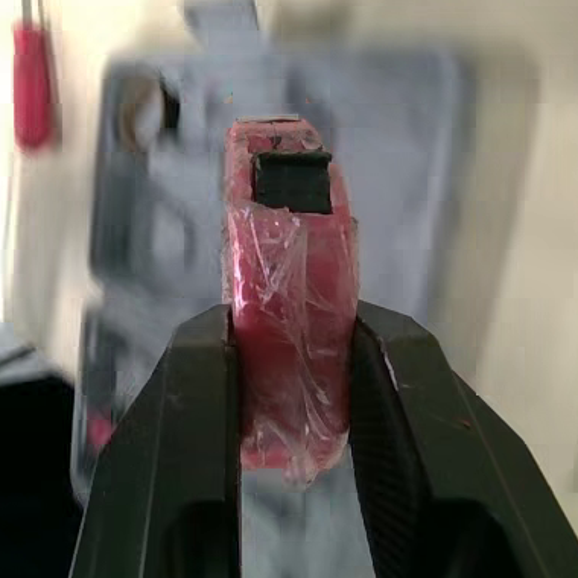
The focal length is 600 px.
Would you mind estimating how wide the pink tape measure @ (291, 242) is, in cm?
1.8 centimeters
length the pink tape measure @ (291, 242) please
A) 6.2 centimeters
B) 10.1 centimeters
A
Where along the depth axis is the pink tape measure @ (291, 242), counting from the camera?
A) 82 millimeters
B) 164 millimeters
A
